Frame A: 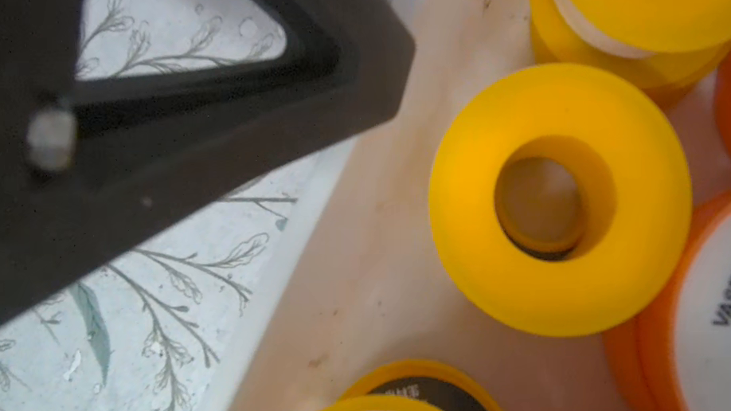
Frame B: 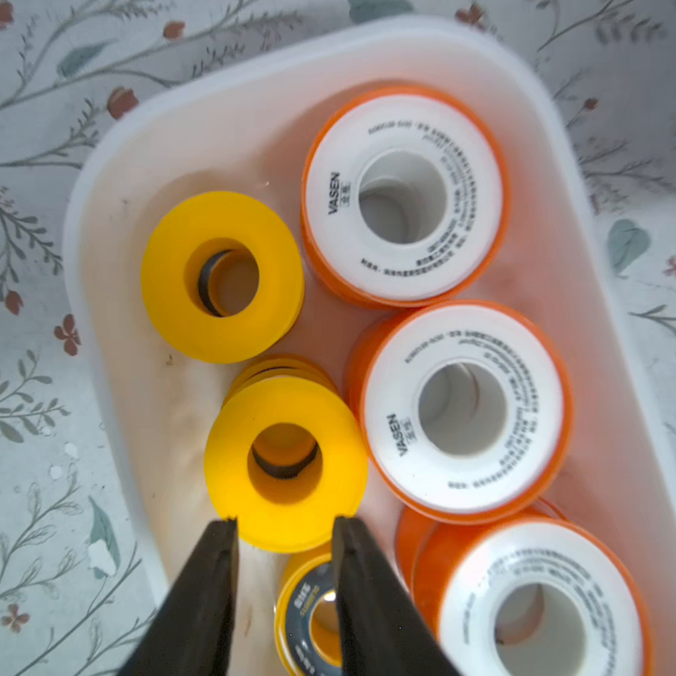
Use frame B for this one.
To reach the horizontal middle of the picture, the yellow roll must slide right.
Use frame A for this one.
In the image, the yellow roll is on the right.
